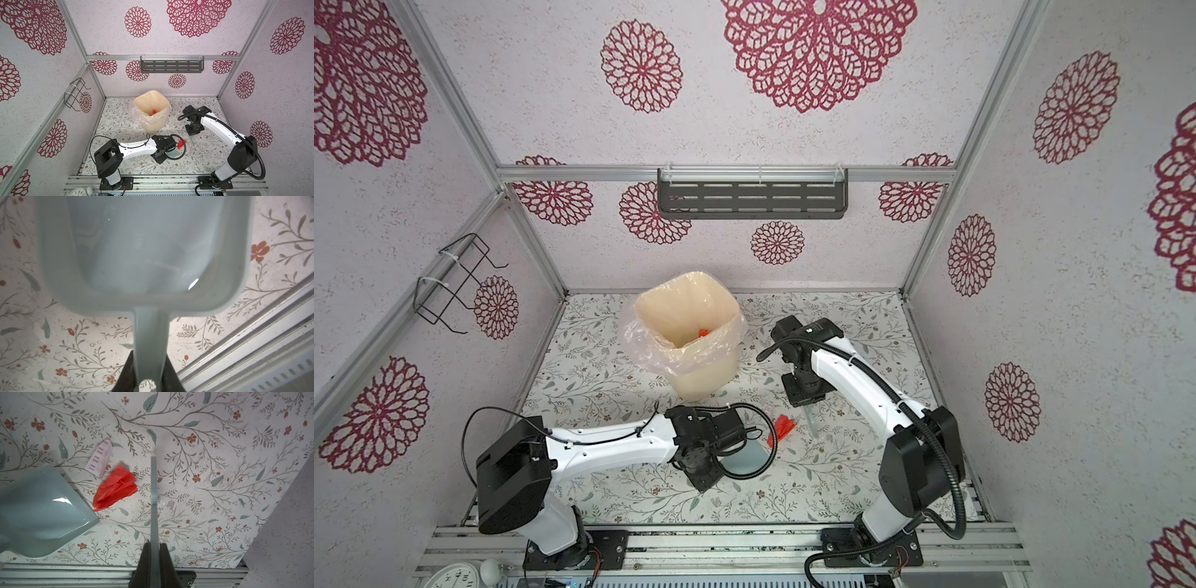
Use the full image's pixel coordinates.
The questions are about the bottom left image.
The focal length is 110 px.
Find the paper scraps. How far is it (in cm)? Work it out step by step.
Position in the image: (115, 490)
Edge pixels: (96, 511), (132, 474)
Size in the image = sqrt((132 - 96)^2 + (511 - 474)^2) = 52 px
Real size: about 9.9 cm
Depth = focal length * real size / size in the image = 110 * 9.9 / 52 = 20.9 cm
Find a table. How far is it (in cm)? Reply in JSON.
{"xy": [220, 510], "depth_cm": 27.6}
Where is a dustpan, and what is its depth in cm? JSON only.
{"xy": [38, 507], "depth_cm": 19.4}
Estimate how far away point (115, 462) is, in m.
0.20
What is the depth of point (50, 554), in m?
0.20
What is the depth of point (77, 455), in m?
0.18
